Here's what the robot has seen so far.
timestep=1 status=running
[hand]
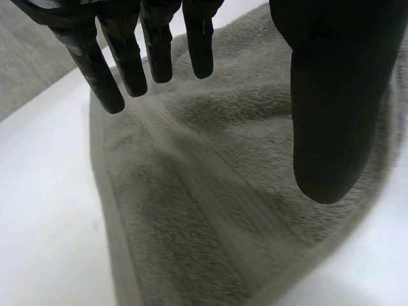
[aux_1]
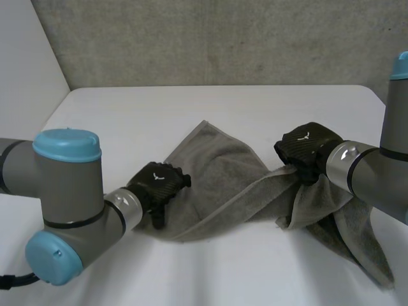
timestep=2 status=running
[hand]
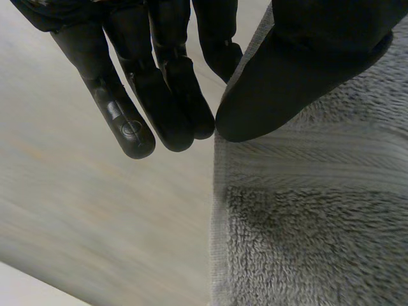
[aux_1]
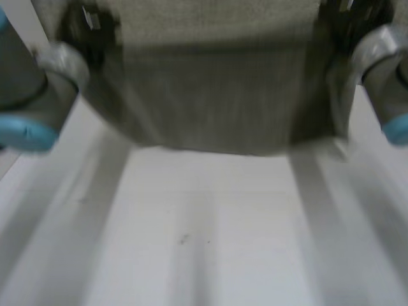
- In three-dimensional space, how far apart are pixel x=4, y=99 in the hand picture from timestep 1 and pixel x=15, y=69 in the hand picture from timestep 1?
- 7.0 centimetres.
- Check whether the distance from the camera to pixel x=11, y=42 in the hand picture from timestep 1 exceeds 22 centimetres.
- Yes.
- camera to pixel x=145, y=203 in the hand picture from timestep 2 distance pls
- 55.5 centimetres.
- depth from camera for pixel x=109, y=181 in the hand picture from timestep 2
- 54.7 centimetres.
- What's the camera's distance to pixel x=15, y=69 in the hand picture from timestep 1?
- 54.4 centimetres.
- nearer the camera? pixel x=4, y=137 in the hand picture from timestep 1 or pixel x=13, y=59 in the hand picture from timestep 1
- Pixel x=4, y=137 in the hand picture from timestep 1.
